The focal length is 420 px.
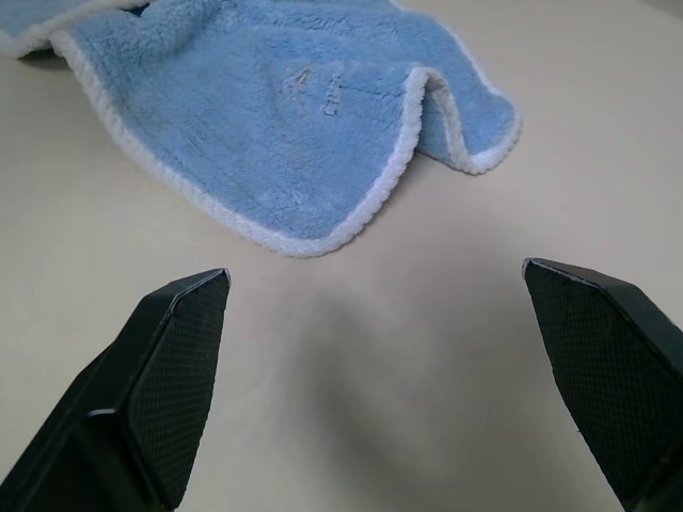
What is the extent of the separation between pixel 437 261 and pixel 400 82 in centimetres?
7.9

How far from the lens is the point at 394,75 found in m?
0.183

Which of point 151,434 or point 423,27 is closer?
point 151,434

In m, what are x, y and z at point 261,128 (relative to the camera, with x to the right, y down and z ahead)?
(-0.037, -0.064, 0.211)

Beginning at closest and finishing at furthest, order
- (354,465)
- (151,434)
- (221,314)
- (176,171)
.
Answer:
(151,434) → (221,314) → (354,465) → (176,171)

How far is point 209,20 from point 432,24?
0.130 metres

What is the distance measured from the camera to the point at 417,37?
0.814 feet

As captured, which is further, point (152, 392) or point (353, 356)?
point (353, 356)

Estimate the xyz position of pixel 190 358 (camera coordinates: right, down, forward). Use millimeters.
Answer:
(-26, 19, 76)

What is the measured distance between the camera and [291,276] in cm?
17.8

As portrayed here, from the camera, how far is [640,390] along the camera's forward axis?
6.3cm

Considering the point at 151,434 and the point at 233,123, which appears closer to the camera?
the point at 151,434

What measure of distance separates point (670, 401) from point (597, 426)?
0.058ft

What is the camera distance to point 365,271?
18.0 cm

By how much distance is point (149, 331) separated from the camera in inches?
2.60

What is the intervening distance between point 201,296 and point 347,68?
15.5cm

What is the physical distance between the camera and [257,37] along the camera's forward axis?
0.236m

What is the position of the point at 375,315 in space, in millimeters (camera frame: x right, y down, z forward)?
(16, 24, 169)

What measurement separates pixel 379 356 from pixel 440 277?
4.4cm

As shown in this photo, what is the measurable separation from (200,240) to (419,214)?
0.329ft

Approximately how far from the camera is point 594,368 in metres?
0.074

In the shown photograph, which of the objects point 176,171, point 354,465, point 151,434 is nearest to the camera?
point 151,434

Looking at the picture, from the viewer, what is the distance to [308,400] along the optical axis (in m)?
0.152
